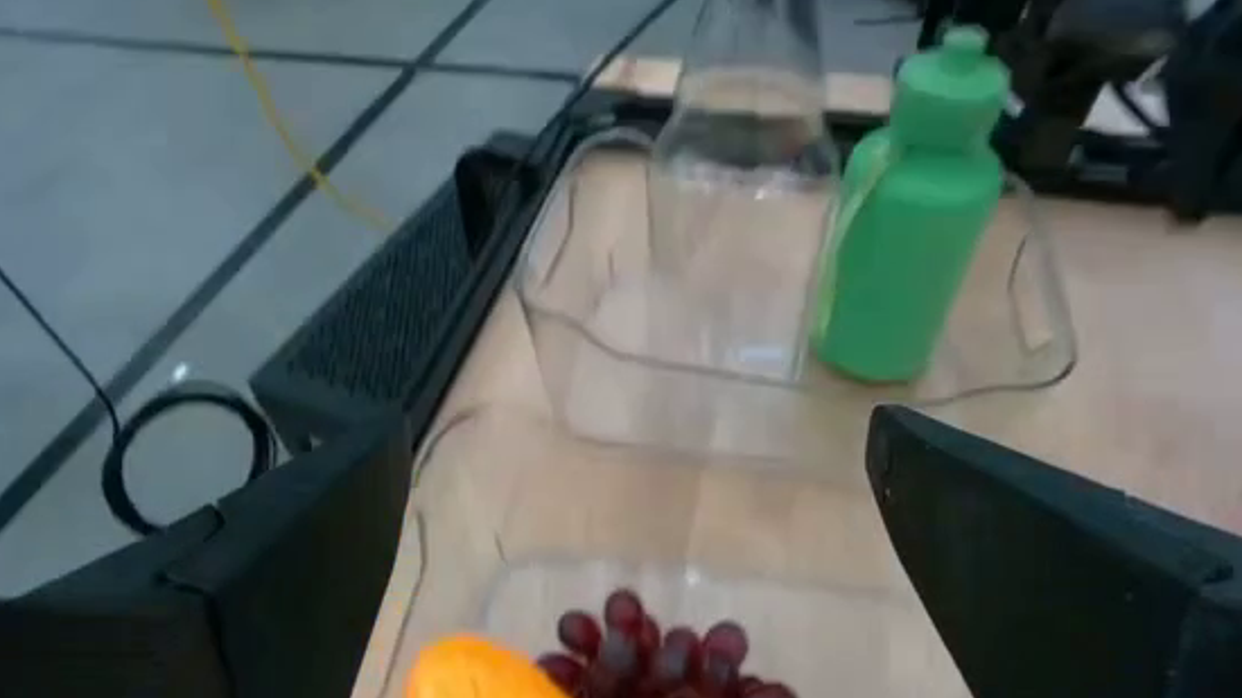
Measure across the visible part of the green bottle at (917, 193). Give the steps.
Physical size ≈ 19.1 cm
Edge pixels: (846, 374), (982, 32)
Size in the image = sqrt((982 - 846)^2 + (374 - 32)^2) = 368 px
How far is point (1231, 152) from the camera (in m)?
0.367
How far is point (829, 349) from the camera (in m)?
0.424
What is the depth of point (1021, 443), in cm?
39.5
